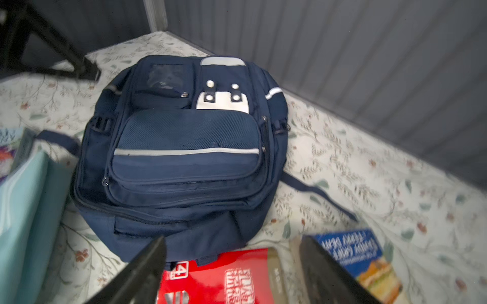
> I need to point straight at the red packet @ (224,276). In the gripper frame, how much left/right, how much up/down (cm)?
1.3 centimeters left / 15.6 centimeters down.
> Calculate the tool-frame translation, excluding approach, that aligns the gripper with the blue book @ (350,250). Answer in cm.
16.5 centimeters right / 14.3 centimeters down.
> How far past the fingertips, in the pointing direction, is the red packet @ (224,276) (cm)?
6.8 centimeters.
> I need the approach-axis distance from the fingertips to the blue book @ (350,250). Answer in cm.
9.1 centimeters.
